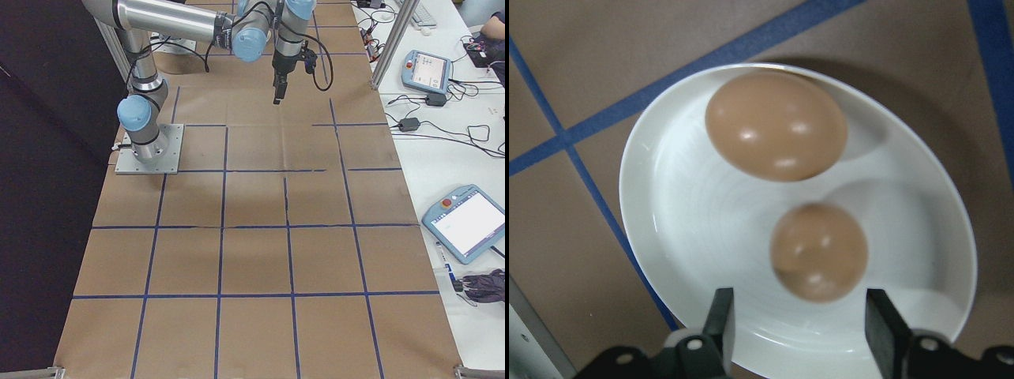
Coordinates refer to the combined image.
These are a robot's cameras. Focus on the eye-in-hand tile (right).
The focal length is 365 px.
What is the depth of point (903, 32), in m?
0.14
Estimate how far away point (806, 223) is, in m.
0.18
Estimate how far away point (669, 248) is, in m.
0.24
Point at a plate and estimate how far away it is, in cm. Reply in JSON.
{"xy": [682, 213], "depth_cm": 22.4}
